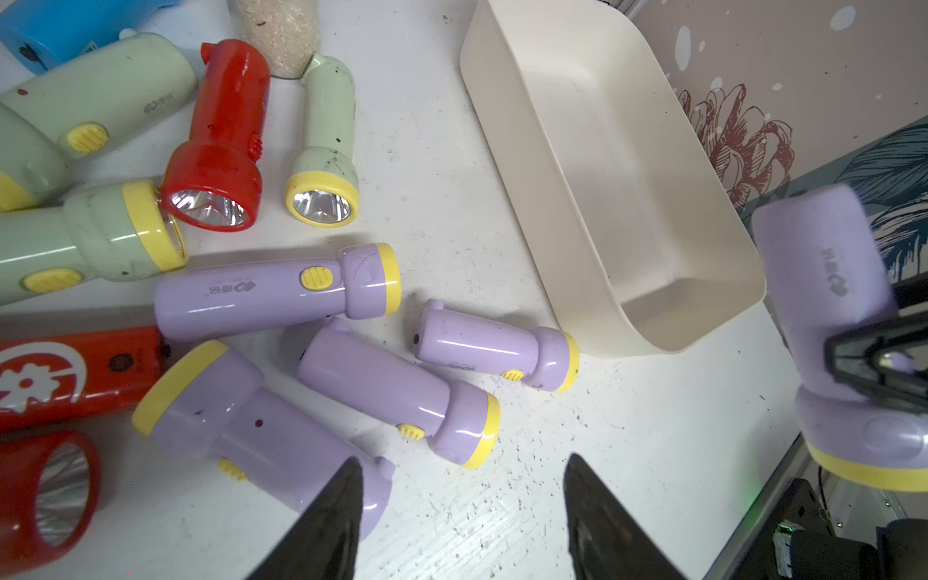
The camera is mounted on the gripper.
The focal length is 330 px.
Which way do you tap the glossy lilac flashlight @ [449, 413], right or left in this view, to open the gap between it and the red flashlight @ [210, 190]?
Answer: right
For an arm entering from the left edge of the camera's view, which of the glossy lilac flashlight @ [449, 413] or the red flashlight @ [210, 190] is first in line?
Answer: the red flashlight
